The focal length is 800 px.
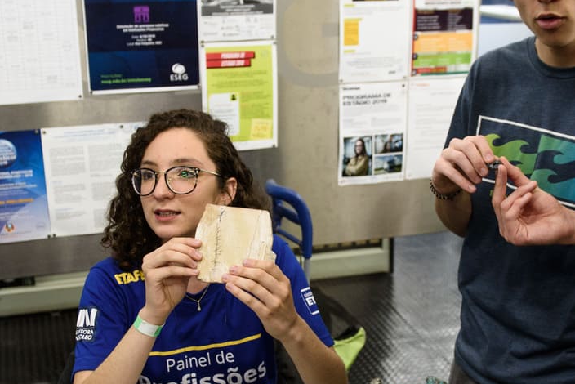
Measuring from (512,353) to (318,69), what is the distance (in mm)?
1714

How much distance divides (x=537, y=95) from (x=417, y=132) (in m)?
1.47

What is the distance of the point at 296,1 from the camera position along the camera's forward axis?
3.29 meters

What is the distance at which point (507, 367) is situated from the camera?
2.01 m

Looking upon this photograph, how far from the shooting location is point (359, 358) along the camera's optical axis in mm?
3954

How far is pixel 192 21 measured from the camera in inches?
126

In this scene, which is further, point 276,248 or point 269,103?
point 269,103

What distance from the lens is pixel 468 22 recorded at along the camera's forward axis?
3.51m

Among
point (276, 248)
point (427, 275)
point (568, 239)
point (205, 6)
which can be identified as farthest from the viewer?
point (427, 275)

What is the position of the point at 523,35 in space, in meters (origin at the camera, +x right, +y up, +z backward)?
(1.27, 0.84, -4.31)

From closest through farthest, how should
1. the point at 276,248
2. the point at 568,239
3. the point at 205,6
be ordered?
the point at 568,239 < the point at 276,248 < the point at 205,6

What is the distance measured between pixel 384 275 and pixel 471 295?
107 inches

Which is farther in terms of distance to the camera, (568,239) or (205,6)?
(205,6)

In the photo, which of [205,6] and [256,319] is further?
[205,6]

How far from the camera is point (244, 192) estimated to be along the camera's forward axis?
2.23 m

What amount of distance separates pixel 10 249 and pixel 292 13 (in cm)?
149

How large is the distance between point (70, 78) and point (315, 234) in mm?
1215

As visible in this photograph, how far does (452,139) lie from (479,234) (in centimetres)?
27

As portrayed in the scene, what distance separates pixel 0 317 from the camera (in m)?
4.20

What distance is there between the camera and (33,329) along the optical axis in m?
4.14

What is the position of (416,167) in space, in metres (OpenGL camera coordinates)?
(0.59, 0.11, -3.59)

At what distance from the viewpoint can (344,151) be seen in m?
3.48

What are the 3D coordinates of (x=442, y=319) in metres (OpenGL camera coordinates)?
(0.86, -0.71, -4.34)
